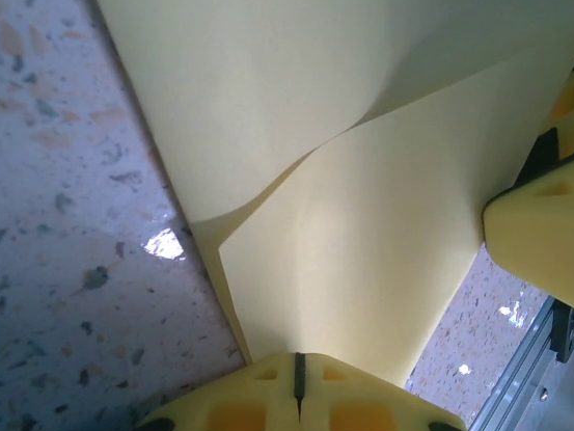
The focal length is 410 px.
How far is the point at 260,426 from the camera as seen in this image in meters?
0.069

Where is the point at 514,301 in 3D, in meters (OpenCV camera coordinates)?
(0.117, 0.044, 0.202)

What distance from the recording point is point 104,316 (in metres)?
0.062

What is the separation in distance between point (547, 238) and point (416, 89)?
0.135 ft

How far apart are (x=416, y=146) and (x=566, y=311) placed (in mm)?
245

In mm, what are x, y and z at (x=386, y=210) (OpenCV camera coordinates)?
(24, -1, 95)

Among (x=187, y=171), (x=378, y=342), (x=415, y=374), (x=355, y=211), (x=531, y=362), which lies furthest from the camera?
(x=531, y=362)

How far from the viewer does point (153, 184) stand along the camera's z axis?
0.206 ft

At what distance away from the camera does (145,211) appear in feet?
0.206

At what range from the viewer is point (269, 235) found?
0.255 ft

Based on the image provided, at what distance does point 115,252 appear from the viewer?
61 millimetres

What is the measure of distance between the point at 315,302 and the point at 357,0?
0.062 m

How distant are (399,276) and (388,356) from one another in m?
0.028

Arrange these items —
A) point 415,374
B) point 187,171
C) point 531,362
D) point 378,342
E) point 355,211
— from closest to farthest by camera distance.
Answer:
1. point 187,171
2. point 355,211
3. point 378,342
4. point 415,374
5. point 531,362

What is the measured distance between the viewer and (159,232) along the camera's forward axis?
6.5 cm

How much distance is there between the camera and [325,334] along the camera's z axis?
3.77 inches

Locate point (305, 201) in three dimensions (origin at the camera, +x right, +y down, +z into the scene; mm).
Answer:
(4, -3, 81)

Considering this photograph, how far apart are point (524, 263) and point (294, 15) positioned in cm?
6.6

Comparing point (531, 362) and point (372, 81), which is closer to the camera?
point (372, 81)

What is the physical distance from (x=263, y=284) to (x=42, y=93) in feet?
0.158

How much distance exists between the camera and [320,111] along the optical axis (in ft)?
0.256

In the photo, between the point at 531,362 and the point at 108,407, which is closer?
the point at 108,407

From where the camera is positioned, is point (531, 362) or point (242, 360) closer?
point (242, 360)
